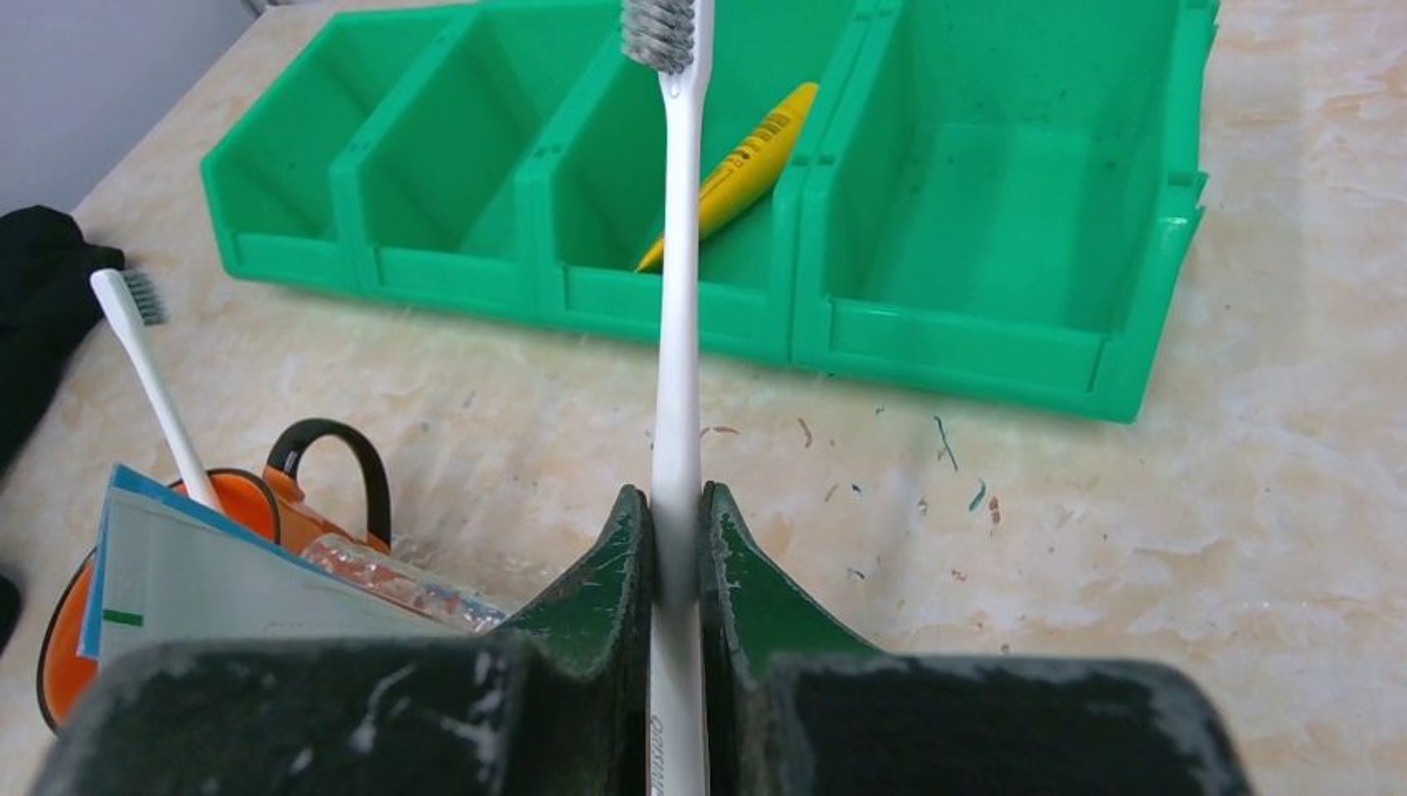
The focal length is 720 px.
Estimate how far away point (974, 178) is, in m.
0.338
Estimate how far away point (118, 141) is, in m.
0.657
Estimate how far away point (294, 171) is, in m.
0.443
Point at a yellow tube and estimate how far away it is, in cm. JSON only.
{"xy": [745, 174], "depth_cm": 34.3}
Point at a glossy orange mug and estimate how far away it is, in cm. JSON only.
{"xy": [261, 501], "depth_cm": 23.9}
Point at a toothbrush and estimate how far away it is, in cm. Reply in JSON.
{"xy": [115, 282], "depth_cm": 23.1}
